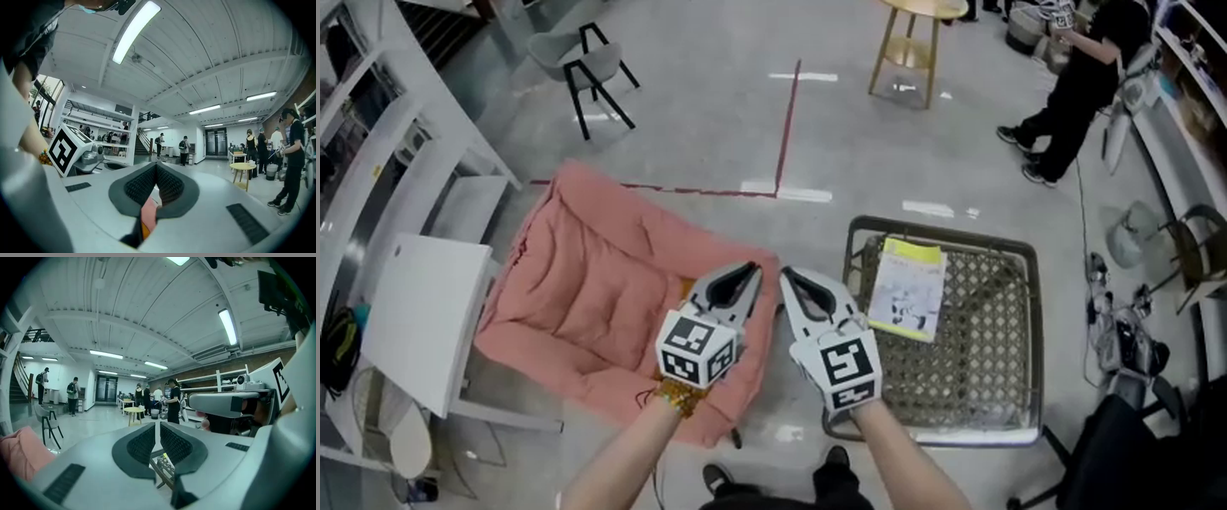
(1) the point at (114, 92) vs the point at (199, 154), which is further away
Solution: The point at (199, 154).
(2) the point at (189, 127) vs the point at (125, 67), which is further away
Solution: The point at (189, 127).
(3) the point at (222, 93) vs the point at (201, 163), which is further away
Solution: The point at (201, 163).
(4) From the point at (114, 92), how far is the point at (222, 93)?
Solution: 3.84 m.
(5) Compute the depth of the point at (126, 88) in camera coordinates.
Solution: 2.44 m.
